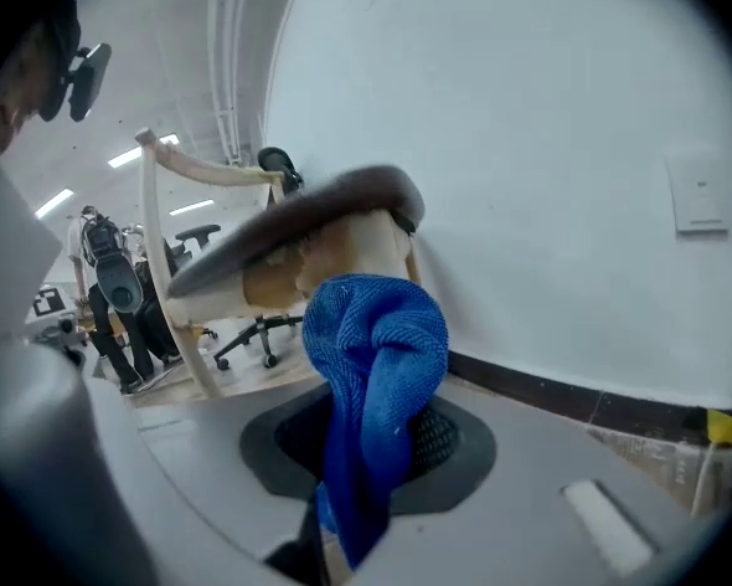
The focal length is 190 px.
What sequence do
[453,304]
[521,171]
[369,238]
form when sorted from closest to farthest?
[369,238] → [521,171] → [453,304]

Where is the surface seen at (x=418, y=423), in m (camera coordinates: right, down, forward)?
(0.023, 0.058, 0.073)

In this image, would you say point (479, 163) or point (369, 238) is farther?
point (479, 163)

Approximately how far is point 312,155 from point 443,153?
0.775 metres

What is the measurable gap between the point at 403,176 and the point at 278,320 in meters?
1.214

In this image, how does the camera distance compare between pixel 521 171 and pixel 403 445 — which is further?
pixel 521 171

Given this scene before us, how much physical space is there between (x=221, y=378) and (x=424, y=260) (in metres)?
1.135

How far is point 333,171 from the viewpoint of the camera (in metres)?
0.668

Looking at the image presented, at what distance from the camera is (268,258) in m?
0.111

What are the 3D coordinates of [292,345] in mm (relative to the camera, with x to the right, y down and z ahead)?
(-427, 307, 1033)

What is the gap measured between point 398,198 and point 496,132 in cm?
29.2

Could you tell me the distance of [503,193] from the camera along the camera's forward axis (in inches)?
9.13

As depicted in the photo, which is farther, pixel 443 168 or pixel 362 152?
pixel 362 152

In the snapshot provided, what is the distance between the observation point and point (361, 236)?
0.091 m

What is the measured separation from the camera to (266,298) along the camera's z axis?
125 millimetres

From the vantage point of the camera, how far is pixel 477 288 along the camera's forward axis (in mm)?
338

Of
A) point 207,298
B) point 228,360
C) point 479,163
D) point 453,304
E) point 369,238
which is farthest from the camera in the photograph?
point 228,360

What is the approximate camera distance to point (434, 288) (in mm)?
440

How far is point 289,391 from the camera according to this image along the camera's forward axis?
0.261 feet

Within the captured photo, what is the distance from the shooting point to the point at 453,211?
12.88 inches

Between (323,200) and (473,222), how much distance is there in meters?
0.318

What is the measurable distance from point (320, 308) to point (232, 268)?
0.078 meters

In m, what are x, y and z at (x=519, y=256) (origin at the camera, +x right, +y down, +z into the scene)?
(0.249, -0.058, 0.249)
